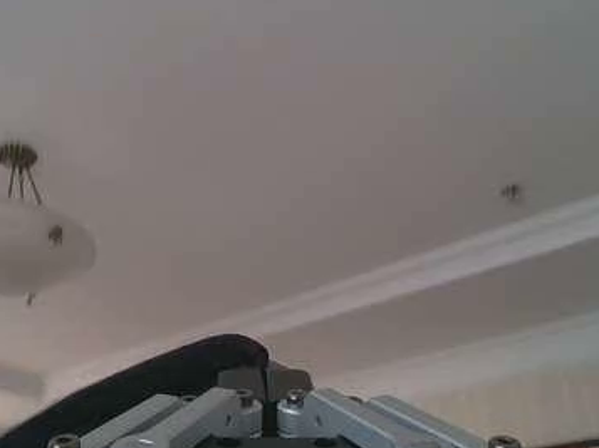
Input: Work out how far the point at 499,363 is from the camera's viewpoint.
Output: Approximately 3.74 meters
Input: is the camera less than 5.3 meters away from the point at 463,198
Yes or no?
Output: Yes
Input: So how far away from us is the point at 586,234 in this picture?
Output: Approximately 2.77 meters
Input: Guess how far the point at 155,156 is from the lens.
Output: Approximately 2.24 meters
